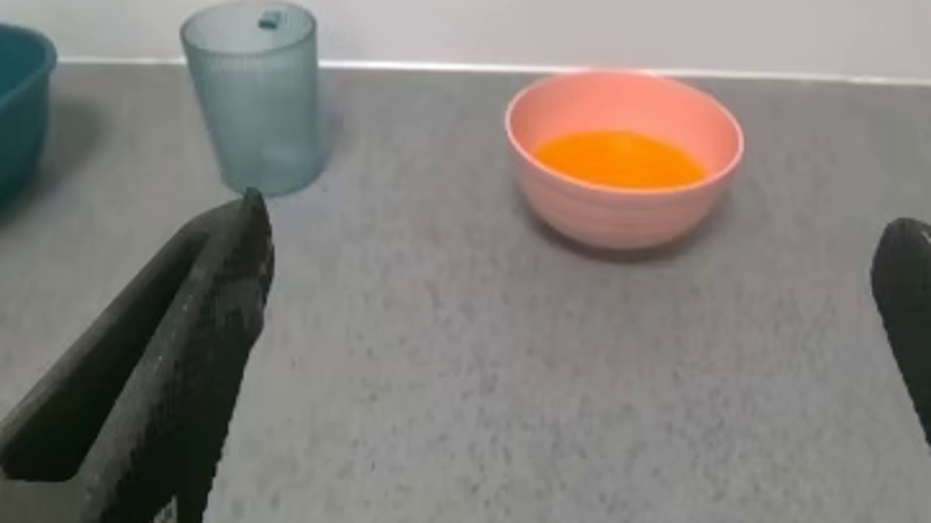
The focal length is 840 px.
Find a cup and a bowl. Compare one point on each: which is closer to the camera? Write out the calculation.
Cup: pixel (252, 96), depth ~ 51.6 cm
Bowl: pixel (621, 160), depth ~ 56.9 cm
Comparison: 51.6 < 56.9
Closer: cup
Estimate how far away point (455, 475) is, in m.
0.400
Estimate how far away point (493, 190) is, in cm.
58.4
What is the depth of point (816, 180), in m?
0.605
